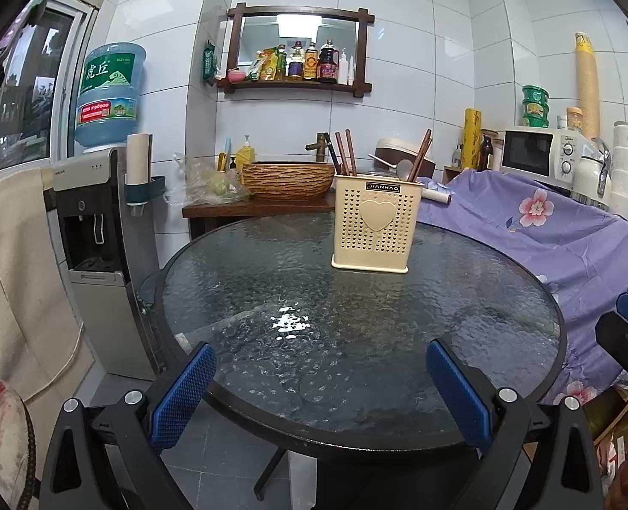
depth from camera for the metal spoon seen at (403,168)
419 mm.
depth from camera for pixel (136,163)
657 mm.
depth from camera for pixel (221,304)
331 mm.
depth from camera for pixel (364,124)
1251 mm.
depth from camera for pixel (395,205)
393 mm.
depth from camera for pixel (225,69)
1055 mm.
